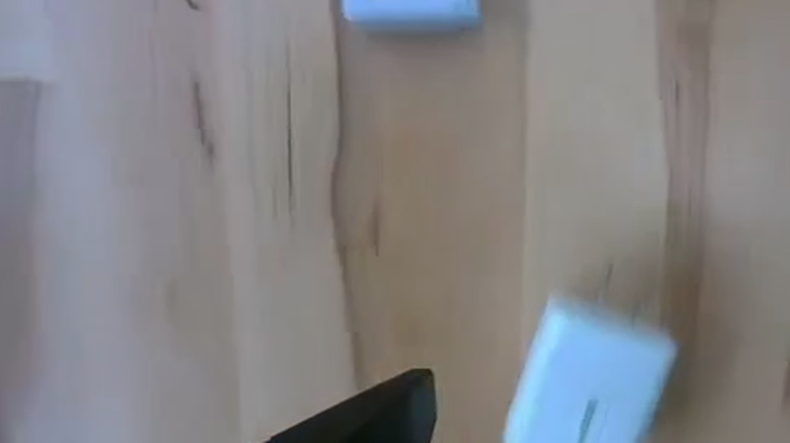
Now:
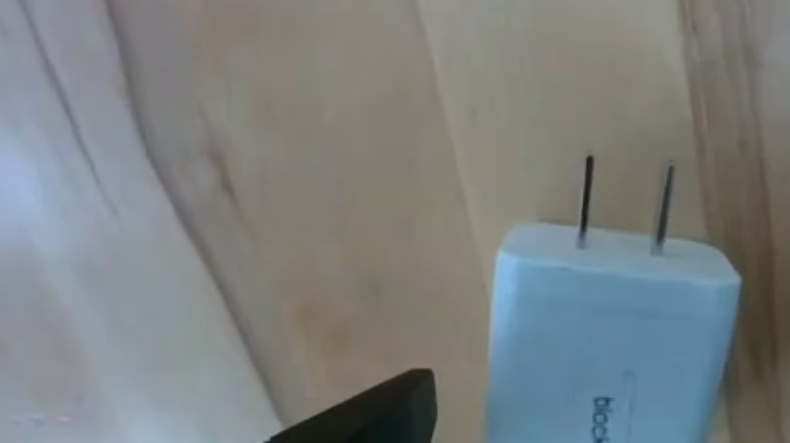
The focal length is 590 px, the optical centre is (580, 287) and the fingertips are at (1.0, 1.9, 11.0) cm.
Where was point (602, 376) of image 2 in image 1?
[591, 392]
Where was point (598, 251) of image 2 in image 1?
[601, 319]
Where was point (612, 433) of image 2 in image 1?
[592, 425]
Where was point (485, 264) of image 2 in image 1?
[528, 311]
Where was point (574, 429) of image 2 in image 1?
[571, 417]
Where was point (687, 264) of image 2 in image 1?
[651, 335]
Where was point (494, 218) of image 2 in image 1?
[539, 284]
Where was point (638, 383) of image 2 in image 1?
[609, 402]
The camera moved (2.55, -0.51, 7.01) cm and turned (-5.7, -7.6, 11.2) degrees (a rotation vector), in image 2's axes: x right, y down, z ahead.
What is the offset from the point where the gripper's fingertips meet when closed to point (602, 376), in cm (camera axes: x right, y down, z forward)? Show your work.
Match in image 1: (591, 392)
Lens distortion: small
Without the rotation = (591, 392) rotated by (5.7, 7.6, -11.2) degrees = (683, 322)
Shift in x = 683 − 602 = 81 px
Pixels from centre = 683 − 580 = 103 px
Depth = (focal length × move right − pixels from centre × move ahead) / shift = (590 × 2.55 − 103 × 7.01) / 81 = (1504.5 − 722.03) / 81 = 782.47 / 81 = 9.7 cm
Right of the camera = (x − centre x) × depth / focal length = (602 − 580) × 9.7 / 590 = 0.4 cm
Down from the camera = (y − centre y) × depth / focal length = (376 − 287) × 9.7 / 590 = 1.5 cm
Offset = (right, down, depth) − fingertips = (0.4, 1.5, 9.7) − (1.0, 1.9, 11.0) = (-0.6, -0.4, -1.3) cm
Between the fingers? yes
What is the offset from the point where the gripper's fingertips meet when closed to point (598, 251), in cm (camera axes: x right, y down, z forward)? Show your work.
Match in image 1: (601, 319)
Lens distortion: small
Without the rotation = (601, 319) rotated by (5.7, 7.6, -11.2) degrees = (680, 248)
Shift in x = 680 − 598 = 82 px
Pixels from centre = 680 − 580 = 100 px
Depth = (focal length × move right − pixels from centre × move ahead) / shift = (590 × 2.55 − 100 × 7.01) / 82 = (1504.5 − 701) / 82 = 803.5 / 82 = 9.8 cm
Right of the camera = (x − centre x) × depth / focal length = (598 − 580) × 9.8 / 590 = 0.3 cm
Down from the camera = (y − centre y) × depth / focal length = (251 − 287) × 9.8 / 590 = -0.6 cm
Offset = (right, down, depth) − fingertips = (0.3, -0.6, 9.8) − (1.0, 1.9, 11.0) = (-0.7, -2.5, -1.2) cm
Between the fingers? no
